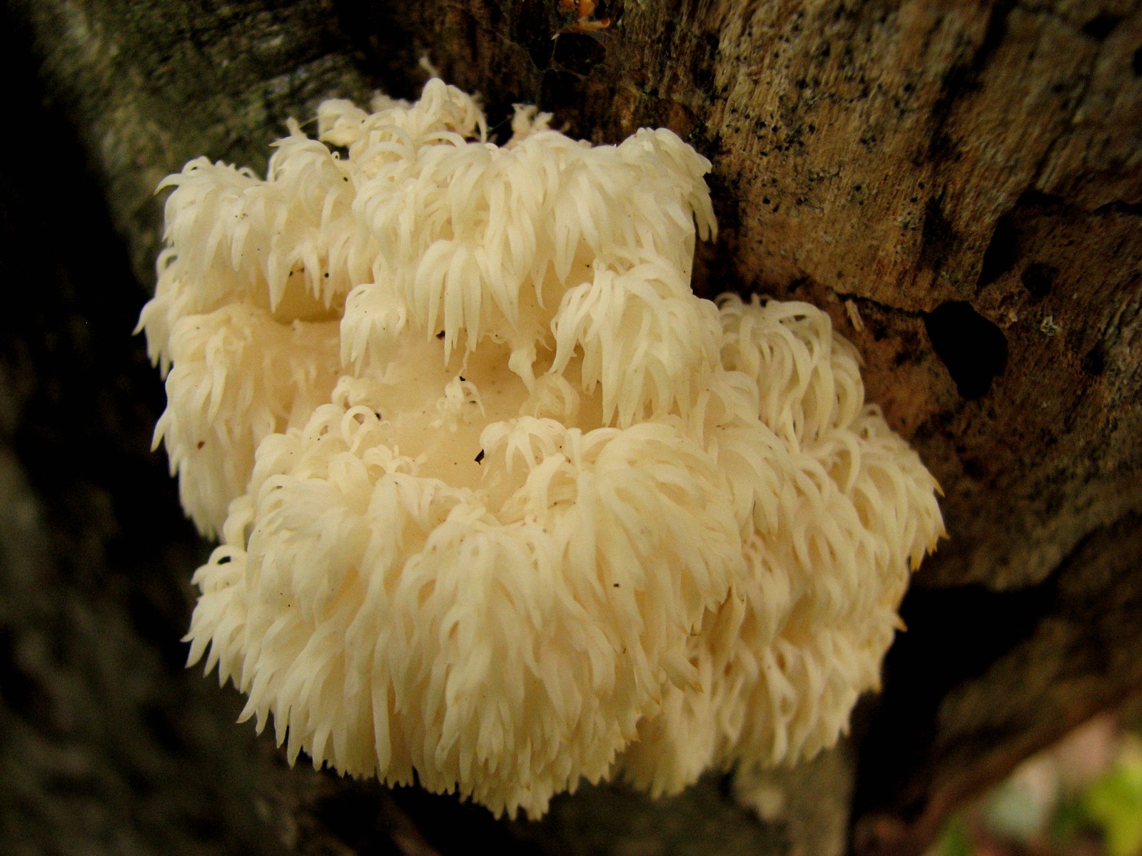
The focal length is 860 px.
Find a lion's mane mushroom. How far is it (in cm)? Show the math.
Pixel: (517, 462)
Opposite edges: (169, 228), (860, 690)
Size in pixels = √((860 - 169)² + (690 - 228)²) = 831 px
Real size ≈ 15.0 cm
Depth = focal length · real size / size in pixels = 860 · 15.0 / 831 = 15.5 cm
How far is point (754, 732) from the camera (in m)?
0.20
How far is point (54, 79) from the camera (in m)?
0.21
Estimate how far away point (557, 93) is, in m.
0.19
